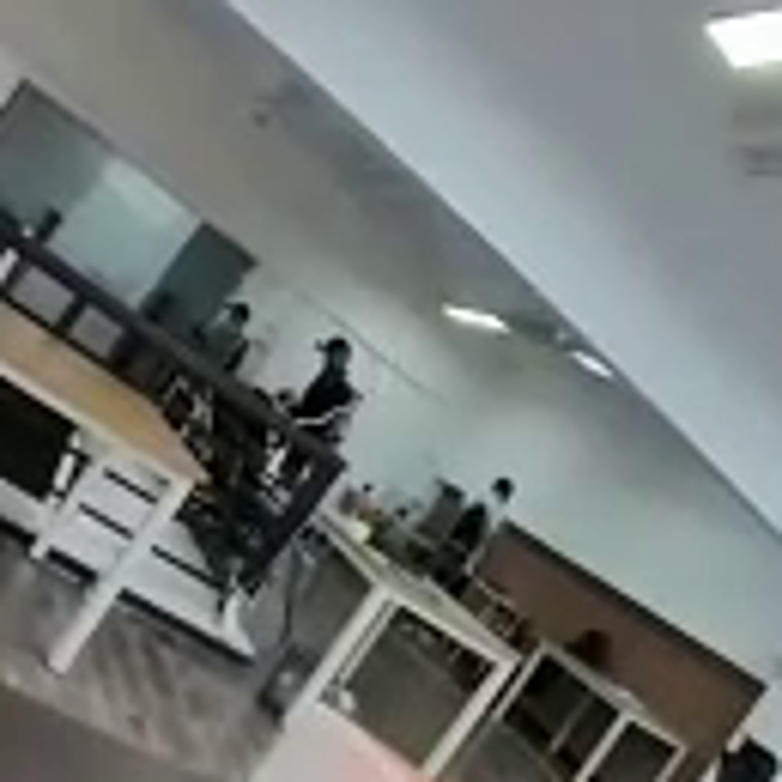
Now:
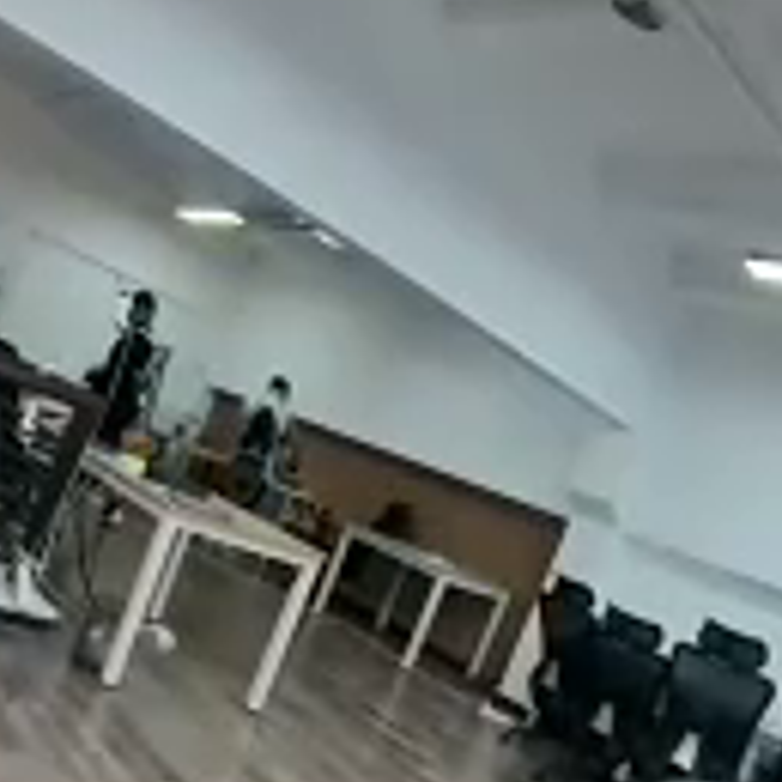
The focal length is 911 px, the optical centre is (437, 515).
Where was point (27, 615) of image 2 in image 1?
[227, 646]
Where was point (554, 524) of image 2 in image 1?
[752, 686]
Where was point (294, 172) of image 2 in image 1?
[570, 288]
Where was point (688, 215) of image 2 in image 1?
out of view
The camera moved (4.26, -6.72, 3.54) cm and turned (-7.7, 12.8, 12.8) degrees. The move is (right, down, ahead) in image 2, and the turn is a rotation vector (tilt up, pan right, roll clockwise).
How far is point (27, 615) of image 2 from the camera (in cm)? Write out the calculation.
Same point in image 1: (227, 646)
Lens distortion: too large to triangulate
Depth ≈ 348.3 cm
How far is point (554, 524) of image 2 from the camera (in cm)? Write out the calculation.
Same point in image 1: (752, 686)
Lens distortion: too large to triangulate
Depth ≈ 564.8 cm
